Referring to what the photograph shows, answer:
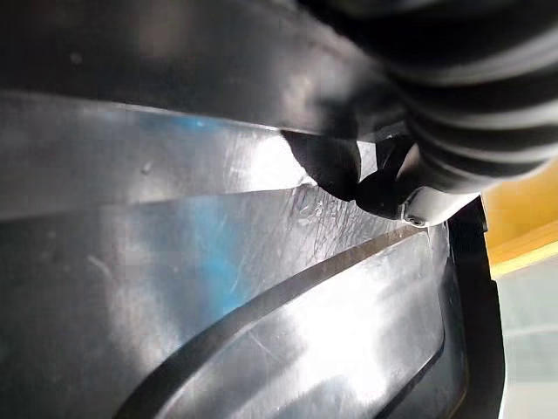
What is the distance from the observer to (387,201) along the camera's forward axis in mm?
105

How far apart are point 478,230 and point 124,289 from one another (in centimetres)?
23.9

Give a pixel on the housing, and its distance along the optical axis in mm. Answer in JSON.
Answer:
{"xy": [261, 288], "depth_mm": 96}

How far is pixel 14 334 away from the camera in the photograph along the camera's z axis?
2.95 inches

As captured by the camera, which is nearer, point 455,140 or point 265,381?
point 455,140

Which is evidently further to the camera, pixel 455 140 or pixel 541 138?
pixel 455 140

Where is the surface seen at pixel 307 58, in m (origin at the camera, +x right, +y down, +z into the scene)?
(0.006, -0.046, 0.075)

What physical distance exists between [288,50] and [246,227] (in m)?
0.055

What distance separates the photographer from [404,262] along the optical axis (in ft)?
0.484

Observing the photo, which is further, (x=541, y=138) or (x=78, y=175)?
(x=78, y=175)

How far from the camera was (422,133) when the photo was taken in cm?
8.6

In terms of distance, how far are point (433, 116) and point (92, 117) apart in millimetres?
100

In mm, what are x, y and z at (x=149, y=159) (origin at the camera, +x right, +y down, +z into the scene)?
(-41, -18, 79)

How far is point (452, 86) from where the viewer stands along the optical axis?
0.066 meters

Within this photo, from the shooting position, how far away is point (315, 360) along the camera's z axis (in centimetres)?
11.9

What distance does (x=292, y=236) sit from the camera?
0.101m

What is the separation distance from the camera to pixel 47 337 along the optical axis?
0.081m
